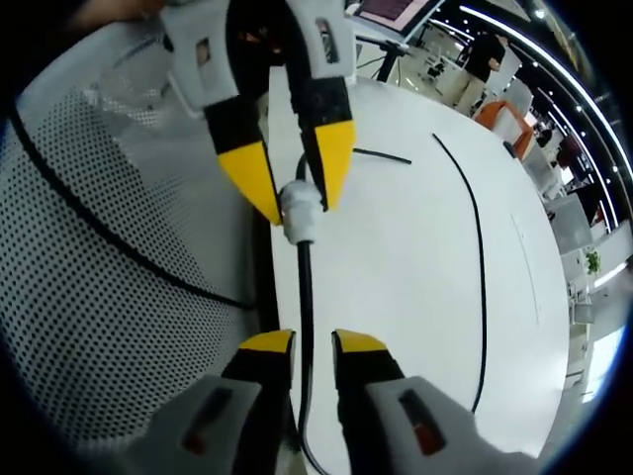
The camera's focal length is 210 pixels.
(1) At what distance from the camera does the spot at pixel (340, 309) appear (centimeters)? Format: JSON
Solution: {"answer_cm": 19.7}
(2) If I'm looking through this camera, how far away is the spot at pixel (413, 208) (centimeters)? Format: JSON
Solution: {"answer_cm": 27.1}
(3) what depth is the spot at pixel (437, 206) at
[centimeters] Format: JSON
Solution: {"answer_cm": 28.6}
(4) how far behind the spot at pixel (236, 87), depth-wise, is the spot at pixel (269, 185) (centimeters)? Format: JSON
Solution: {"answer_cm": 2.9}
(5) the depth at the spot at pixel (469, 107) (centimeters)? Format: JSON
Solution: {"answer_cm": 163.8}
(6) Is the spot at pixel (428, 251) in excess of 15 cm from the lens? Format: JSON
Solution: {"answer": true}
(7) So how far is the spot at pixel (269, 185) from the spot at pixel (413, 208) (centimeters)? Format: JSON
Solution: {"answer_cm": 23.9}
